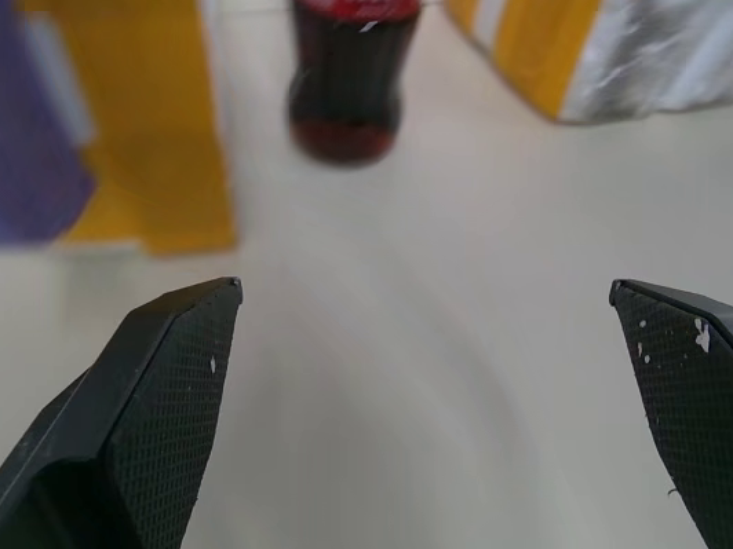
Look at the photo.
What's the range from the camera to the point at (79, 132)? Answer in a sentence. Answer: Measured from the camera, the point at (79, 132) is 15.7cm away.
Camera distance of the point at (679, 299)? Answer in a sentence. Answer: Along the camera's viewing axis, the point at (679, 299) is 8.3cm out.
i need the depth for the point at (150, 222)
Answer in a sentence. Answer: The picture puts the point at (150, 222) at a depth of 20.5cm.
Is the point at (551, 65) at less than 10cm from the camera? Yes or no? Answer: no
Okay, how far behind the point at (228, 234) does the point at (509, 127) sit? Answer in a sentence. Answer: The depth gap between the point at (228, 234) and the farther point at (509, 127) is 6.6cm.
